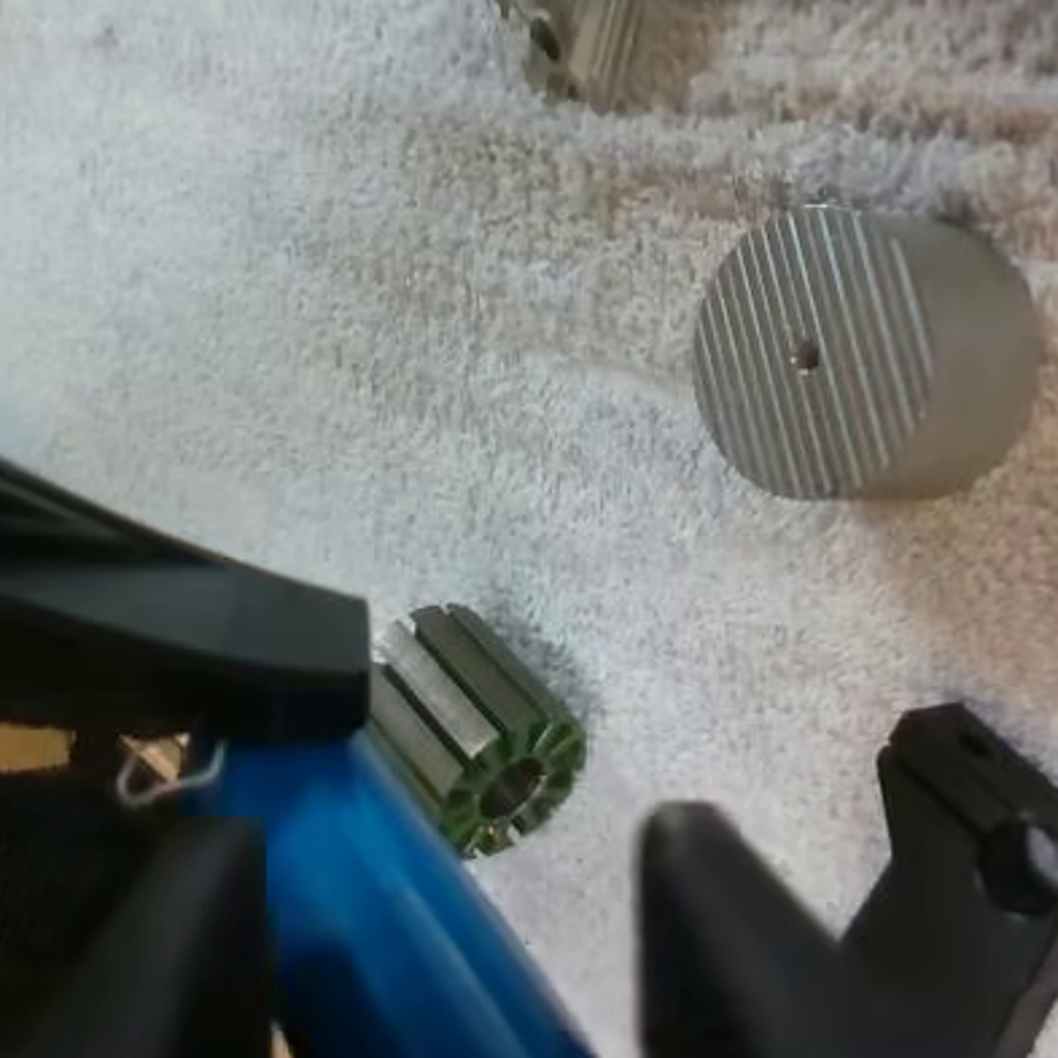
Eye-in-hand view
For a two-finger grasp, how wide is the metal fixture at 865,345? 5.6 cm.
